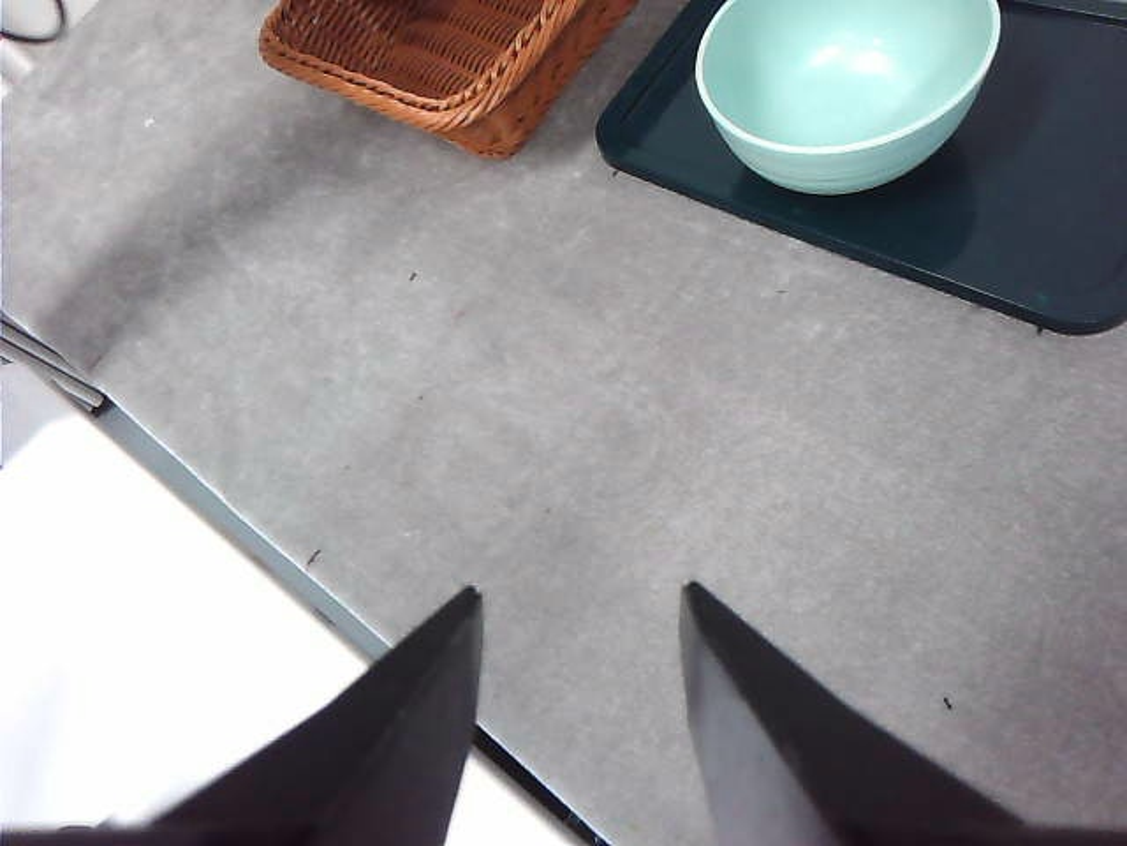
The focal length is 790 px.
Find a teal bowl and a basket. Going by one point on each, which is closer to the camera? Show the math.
Teal bowl: at (832, 96), depth ≈ 38.6 cm
Basket: at (455, 69), depth ≈ 48.3 cm
Comparison: 38.6 < 48.3
Closer: teal bowl
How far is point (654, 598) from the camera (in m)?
0.32
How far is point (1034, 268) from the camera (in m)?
0.32
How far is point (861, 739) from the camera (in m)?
0.08
